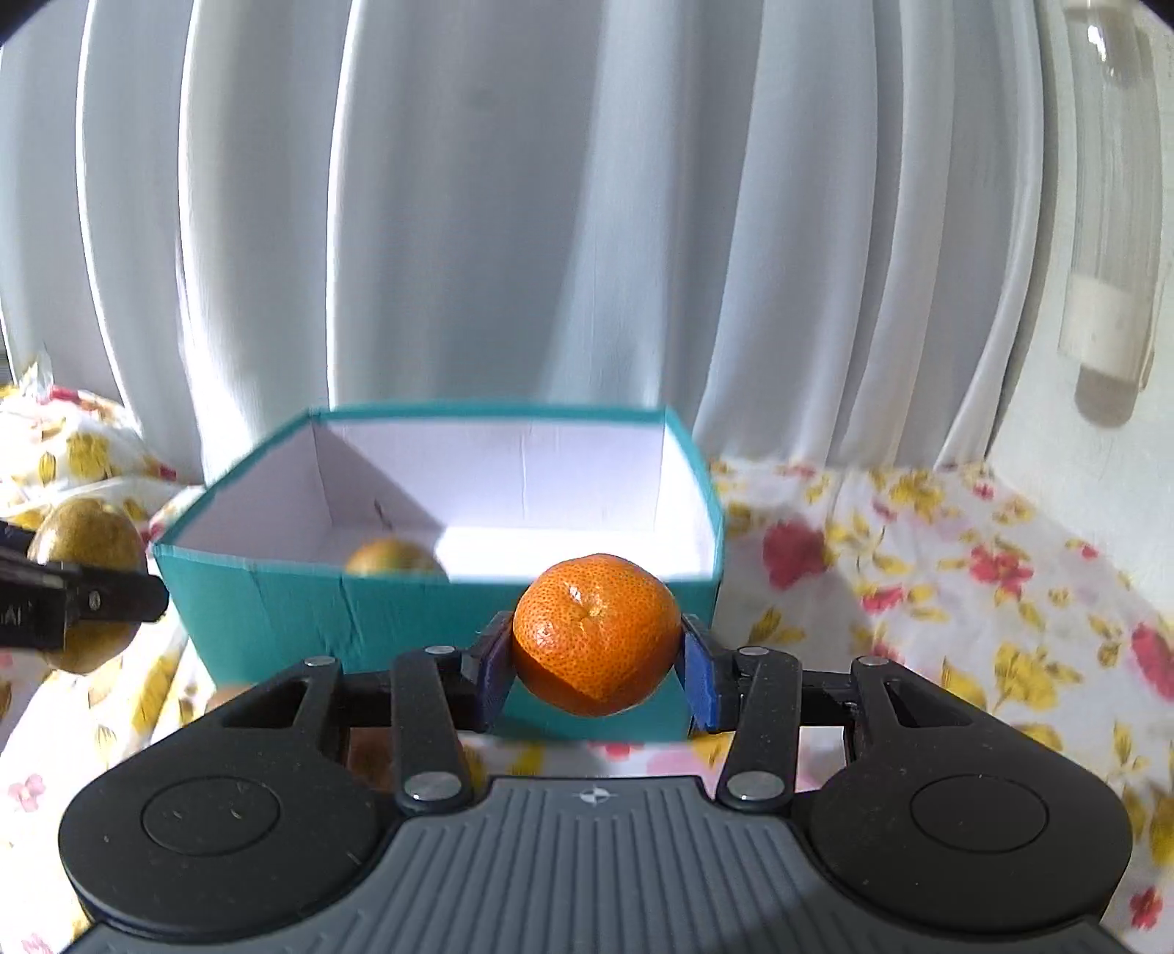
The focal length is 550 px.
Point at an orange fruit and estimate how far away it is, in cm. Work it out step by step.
Position in the image: (596, 624)
Opposite edges: (521, 598), (667, 671)
Span in the image = sqrt((667 - 521)^2 + (671 - 598)^2) = 163 px
Actual span ≈ 3.8 cm
Distance = focal length * actual span / span in the image = 550 * 3.8 / 163 = 12.8 cm
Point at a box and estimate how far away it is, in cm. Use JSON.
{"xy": [507, 492], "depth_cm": 42.3}
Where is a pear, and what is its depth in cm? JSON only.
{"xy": [389, 555], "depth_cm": 30.1}
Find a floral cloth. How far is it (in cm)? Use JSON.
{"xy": [943, 574], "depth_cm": 38.2}
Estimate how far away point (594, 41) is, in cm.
33.6
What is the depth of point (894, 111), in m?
0.35
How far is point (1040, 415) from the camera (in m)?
0.46
